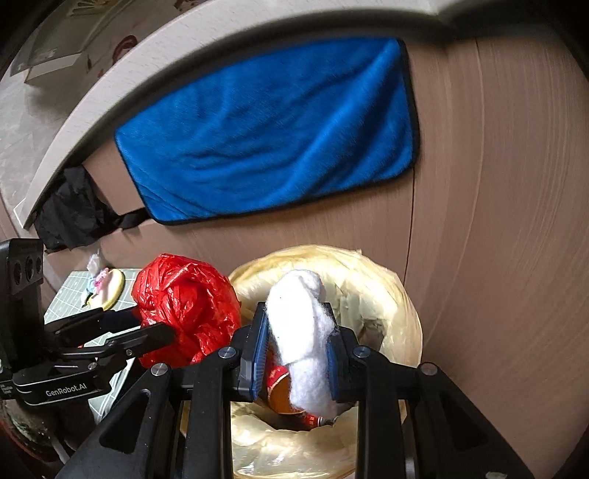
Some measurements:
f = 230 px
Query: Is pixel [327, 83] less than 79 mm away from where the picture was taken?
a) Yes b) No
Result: b) No
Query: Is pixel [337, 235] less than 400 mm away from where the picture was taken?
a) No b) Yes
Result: b) Yes
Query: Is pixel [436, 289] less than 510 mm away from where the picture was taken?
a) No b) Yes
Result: b) Yes
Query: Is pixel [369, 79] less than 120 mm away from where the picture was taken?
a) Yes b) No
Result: b) No
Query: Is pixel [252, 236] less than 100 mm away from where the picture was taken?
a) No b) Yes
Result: a) No
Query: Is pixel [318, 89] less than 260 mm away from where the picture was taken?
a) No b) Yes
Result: b) Yes
